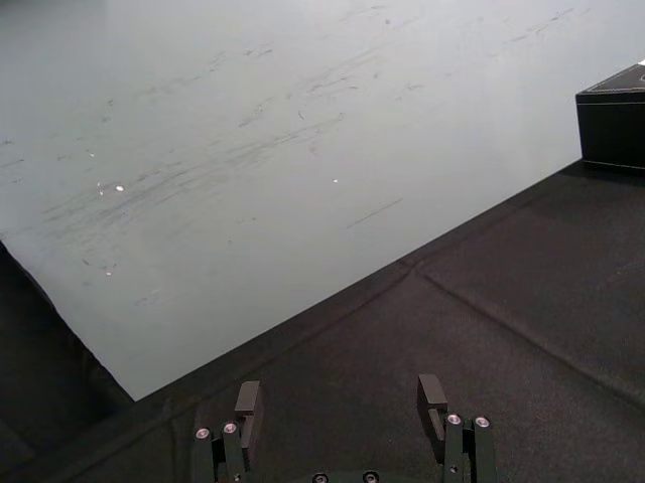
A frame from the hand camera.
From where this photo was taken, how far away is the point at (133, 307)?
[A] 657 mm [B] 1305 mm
[A] 657 mm
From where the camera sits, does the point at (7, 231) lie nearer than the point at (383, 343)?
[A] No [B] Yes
[A] No
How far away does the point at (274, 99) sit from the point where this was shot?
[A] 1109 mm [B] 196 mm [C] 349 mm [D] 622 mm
[D] 622 mm
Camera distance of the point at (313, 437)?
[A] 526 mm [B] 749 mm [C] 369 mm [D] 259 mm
[C] 369 mm
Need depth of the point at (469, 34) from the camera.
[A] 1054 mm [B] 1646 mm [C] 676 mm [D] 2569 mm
[C] 676 mm
